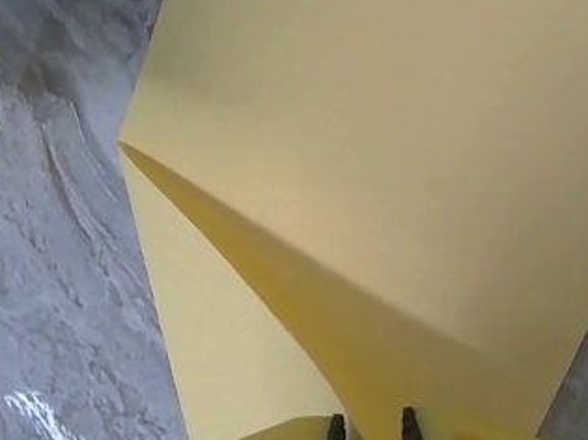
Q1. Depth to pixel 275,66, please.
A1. 12.8 cm

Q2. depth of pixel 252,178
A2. 13.2 cm

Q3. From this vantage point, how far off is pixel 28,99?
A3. 16.4 cm

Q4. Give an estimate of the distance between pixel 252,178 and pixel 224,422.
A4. 4.4 cm

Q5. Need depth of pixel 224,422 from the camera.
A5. 13.6 cm

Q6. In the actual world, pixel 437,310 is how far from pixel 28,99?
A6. 10.4 cm

